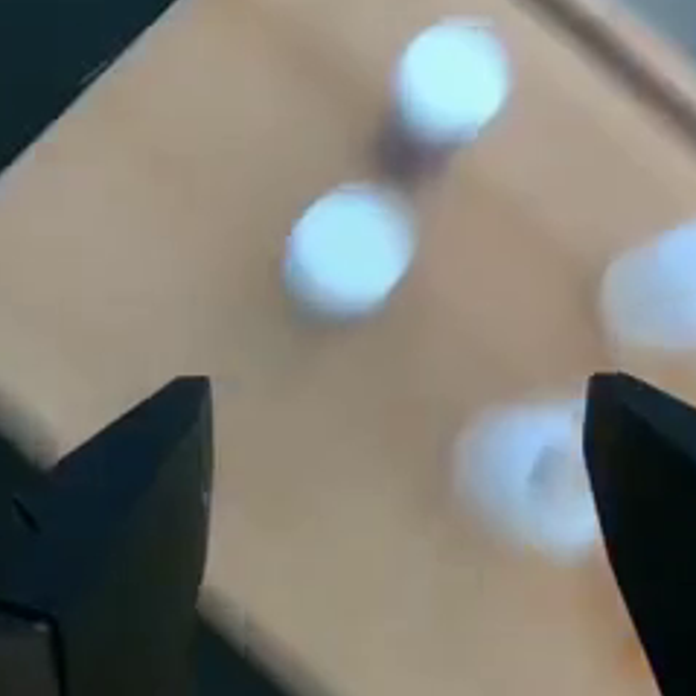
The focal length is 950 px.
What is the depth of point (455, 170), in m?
0.28
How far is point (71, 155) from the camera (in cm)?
27.3
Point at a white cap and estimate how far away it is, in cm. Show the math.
Location: (353, 231)
Edges: (300, 217), (397, 282)
Size in the image = √((397 − 300)² + (282 − 217)²) = 117 px
Real size ≈ 2.6 cm
Distance = focal length × real size / size in the image = 950 × 2.6 / 117 = 21.1 cm
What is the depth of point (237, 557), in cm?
26.2
